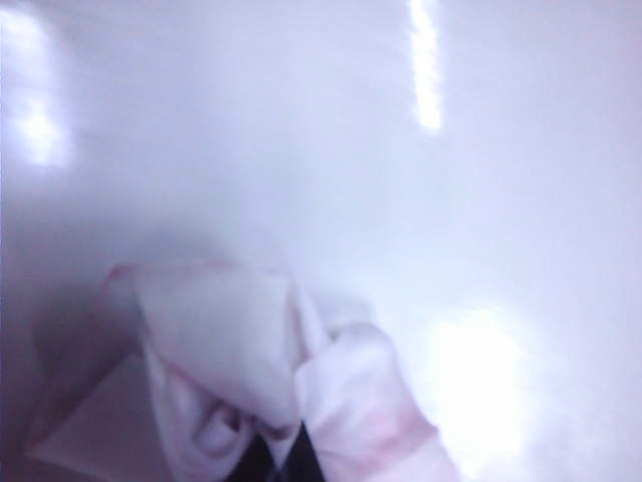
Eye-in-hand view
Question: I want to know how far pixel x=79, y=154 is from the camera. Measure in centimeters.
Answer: Around 9.4 cm.

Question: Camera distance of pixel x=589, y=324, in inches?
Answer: Around 6.9 in.

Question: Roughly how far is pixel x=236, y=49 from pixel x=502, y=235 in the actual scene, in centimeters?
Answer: Around 9.9 cm.

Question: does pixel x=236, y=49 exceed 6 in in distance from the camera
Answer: No.

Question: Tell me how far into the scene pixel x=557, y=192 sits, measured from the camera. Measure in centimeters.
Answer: Around 16.0 cm.

